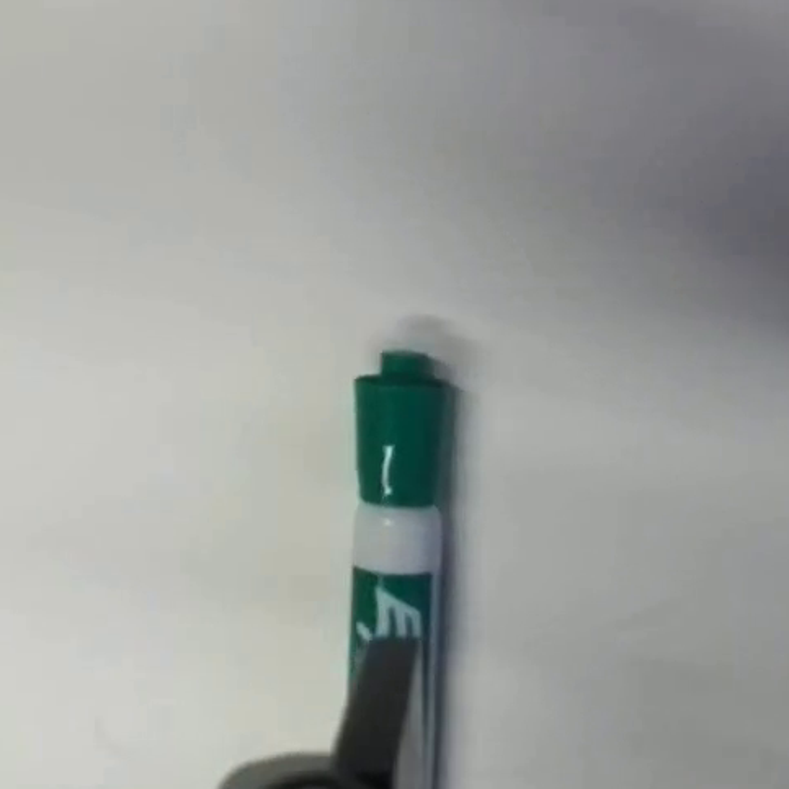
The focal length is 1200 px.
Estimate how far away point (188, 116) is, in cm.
22.6
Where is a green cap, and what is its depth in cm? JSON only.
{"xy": [401, 397], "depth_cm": 22.7}
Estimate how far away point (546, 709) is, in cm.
25.1
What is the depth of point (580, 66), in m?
0.223
